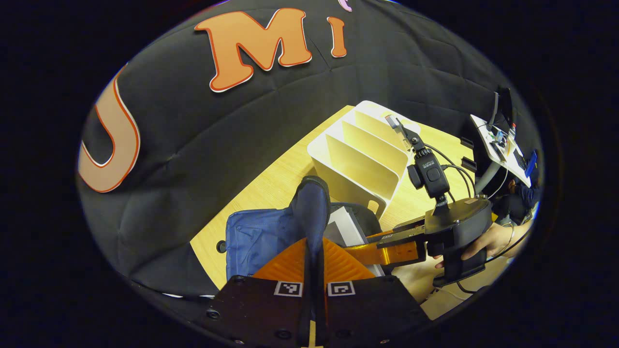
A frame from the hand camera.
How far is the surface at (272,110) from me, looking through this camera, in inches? 18 in
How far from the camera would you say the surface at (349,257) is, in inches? 4 in
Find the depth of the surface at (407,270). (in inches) 11 in
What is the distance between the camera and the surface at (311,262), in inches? 4 in
